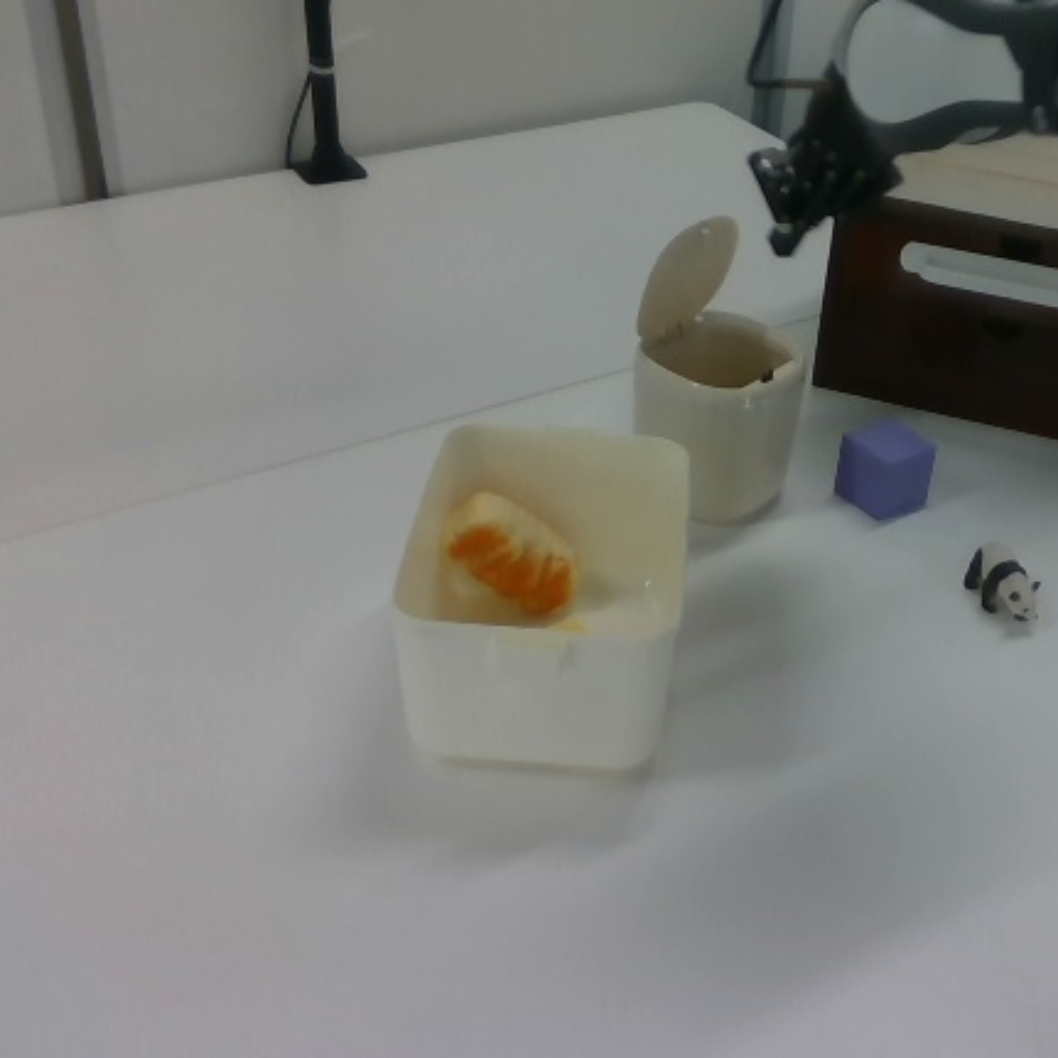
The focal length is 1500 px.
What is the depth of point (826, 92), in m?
1.01
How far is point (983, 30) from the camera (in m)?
0.78
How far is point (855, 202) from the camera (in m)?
1.10
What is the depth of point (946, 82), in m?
0.80
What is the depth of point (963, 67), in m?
0.79
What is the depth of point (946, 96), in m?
0.80
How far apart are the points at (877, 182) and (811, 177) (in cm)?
6.5
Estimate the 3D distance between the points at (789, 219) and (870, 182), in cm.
6.5
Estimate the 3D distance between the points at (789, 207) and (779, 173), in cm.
4.1
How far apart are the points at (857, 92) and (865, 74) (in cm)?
1.3
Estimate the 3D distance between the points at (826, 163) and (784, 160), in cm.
3.0
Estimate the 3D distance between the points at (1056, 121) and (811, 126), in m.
0.29
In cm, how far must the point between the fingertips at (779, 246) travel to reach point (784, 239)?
1.9
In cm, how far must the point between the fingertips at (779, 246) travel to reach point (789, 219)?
4.2
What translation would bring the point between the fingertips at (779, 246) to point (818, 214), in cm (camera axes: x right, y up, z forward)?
2.8, 1.7, -4.1
